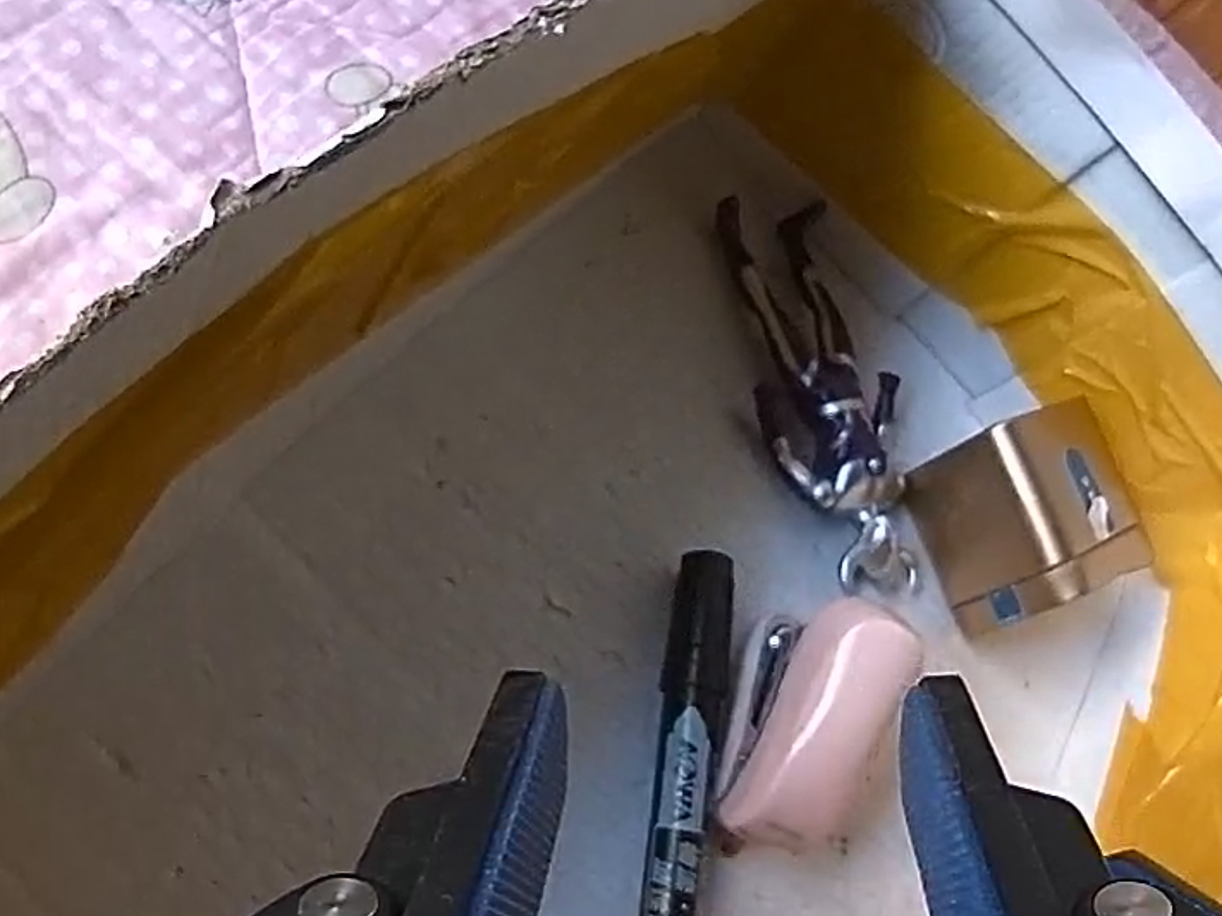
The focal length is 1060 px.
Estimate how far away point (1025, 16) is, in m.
0.253
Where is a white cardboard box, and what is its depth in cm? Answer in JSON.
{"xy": [327, 186], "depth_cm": 11.7}
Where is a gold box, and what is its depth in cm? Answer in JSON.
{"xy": [1021, 521], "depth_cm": 27.4}
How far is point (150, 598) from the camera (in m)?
0.189
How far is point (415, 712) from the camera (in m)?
0.210
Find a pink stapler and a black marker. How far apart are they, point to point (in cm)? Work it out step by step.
Pink stapler: at (817, 726), depth: about 22.2 cm
Black marker: at (676, 837), depth: about 21.7 cm
Gap across the image: about 3.9 cm
Depth gap = 22.2 - 21.7 = 0.5 cm
Straight-line distance = sqrt(gap across the image^2 + depth gap^2) = sqrt(3.9^2 + 0.5^2) = 3.9 cm
